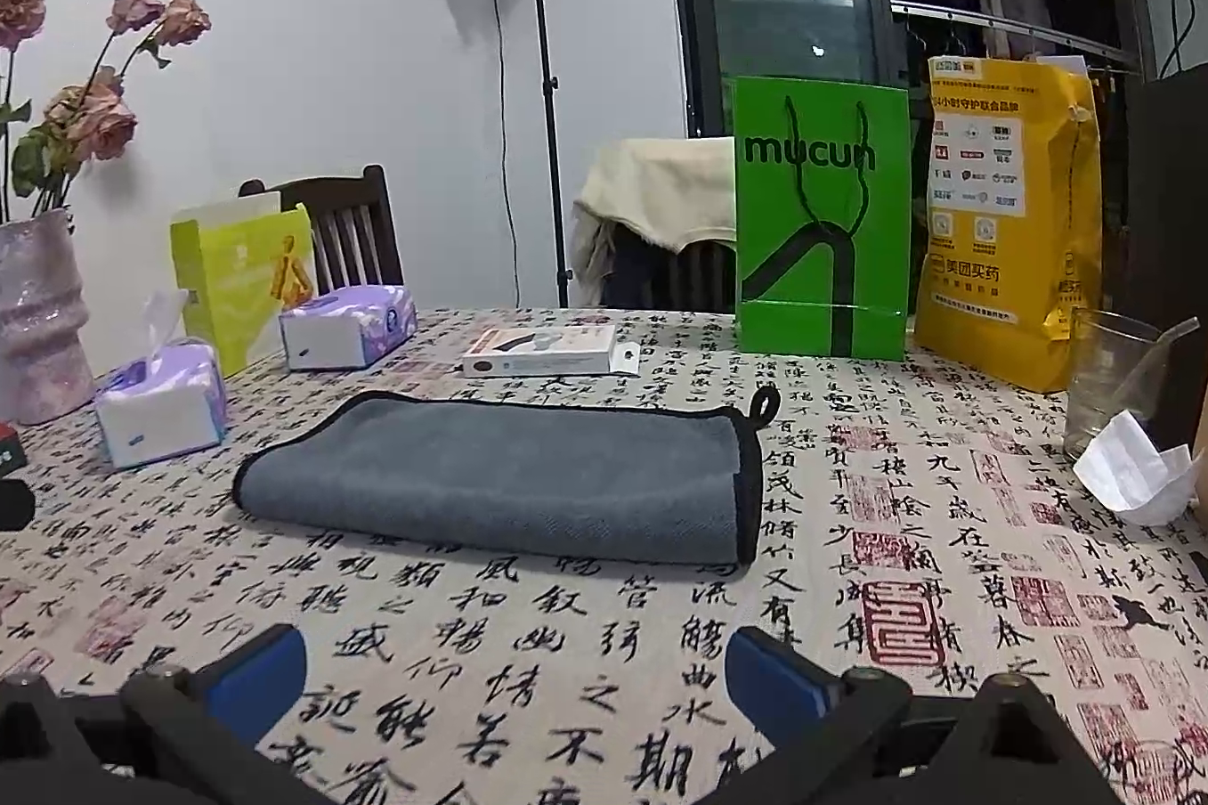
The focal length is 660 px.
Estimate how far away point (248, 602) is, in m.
0.301
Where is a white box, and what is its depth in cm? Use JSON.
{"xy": [578, 350], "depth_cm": 56.4}
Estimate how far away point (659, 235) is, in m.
1.352
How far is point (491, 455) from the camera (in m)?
0.399
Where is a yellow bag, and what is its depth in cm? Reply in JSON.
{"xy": [1013, 181], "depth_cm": 42.2}
